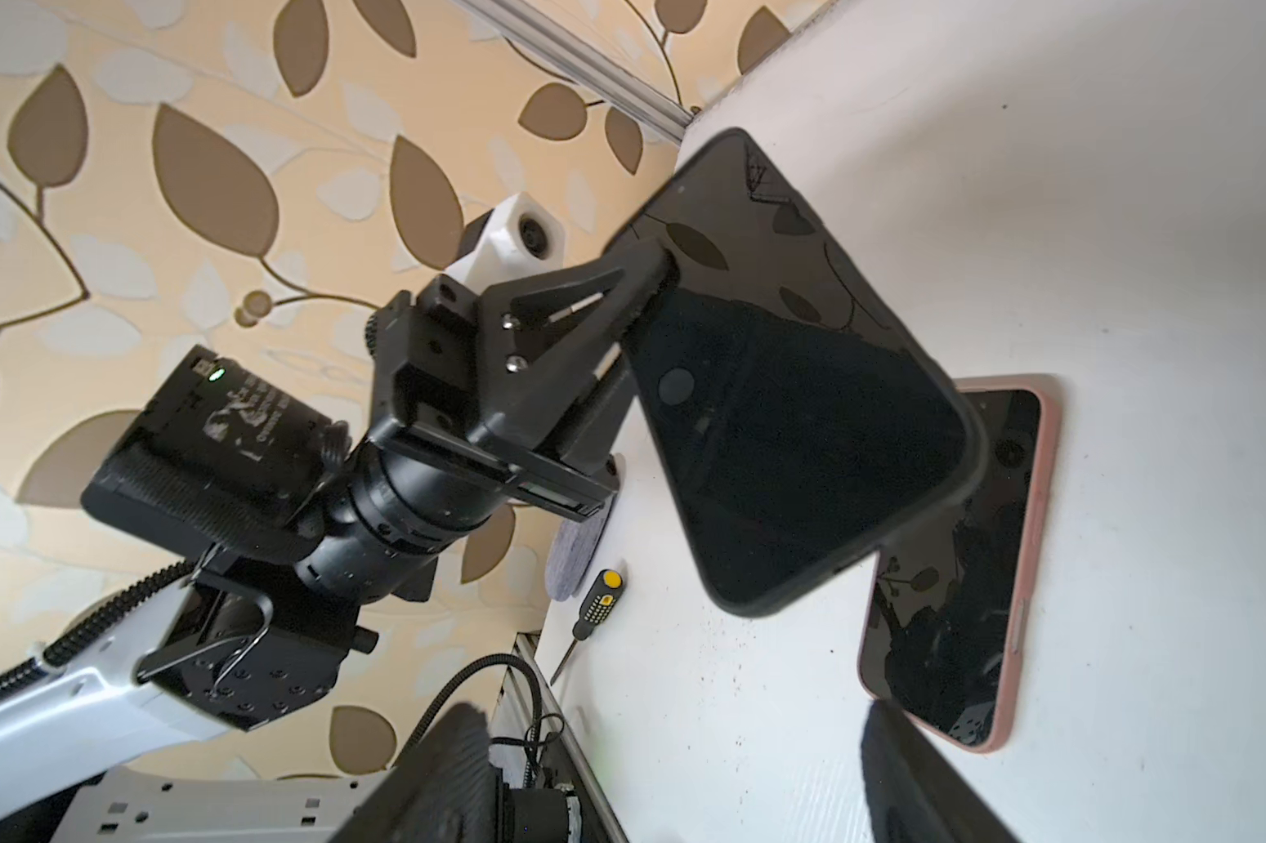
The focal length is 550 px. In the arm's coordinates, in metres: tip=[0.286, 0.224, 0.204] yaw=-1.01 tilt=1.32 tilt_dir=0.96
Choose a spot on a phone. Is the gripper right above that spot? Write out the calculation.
Phone: pixel (784, 385)
Spot straight below the gripper: (1157, 783)
Offset right in the picture ≈ 0.013 m, after correcting for the viewing angle (in raw pixels, the point is left of the landing spot)
Offset up in the picture ≈ 0.076 m
Picture right, in the arm's axes = (cos(yaw), sin(yaw)) = (cos(-1.01), sin(-1.01)) = (0.532, -0.847)
Picture up, in the arm's axes = (-sin(yaw), cos(yaw)) = (0.847, 0.532)
Move = offset right * picture right + offset up * picture up = 0.013 * (0.532, -0.847) + 0.076 * (0.847, 0.532) = (0.071, 0.029) m
New position = tip + move = (0.286, 0.224) + (0.071, 0.029) = (0.357, 0.253) m
Distance to move = sqrt(0.071^2 + 0.029^2) = 0.077 m
Lined up (within 0.02 m)? 0.077 >= 0.02, so no
